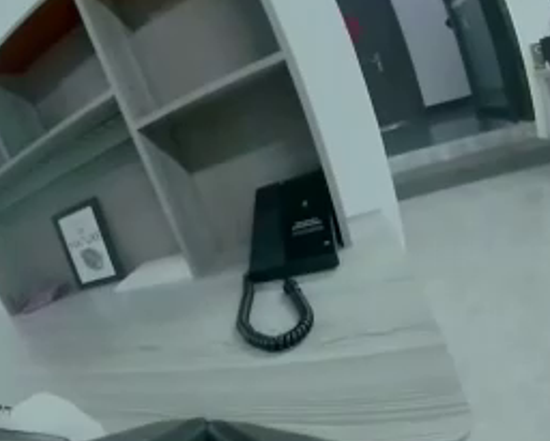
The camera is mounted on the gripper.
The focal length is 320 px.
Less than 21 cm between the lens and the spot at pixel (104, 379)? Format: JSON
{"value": false}
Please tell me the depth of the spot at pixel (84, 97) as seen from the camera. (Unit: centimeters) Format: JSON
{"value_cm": 57.4}
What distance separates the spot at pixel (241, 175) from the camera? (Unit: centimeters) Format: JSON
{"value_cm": 59.3}
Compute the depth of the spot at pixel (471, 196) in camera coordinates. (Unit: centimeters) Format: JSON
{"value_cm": 239.7}
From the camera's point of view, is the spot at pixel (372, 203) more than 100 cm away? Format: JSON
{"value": false}
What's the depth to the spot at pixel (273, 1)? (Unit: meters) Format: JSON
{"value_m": 0.490}
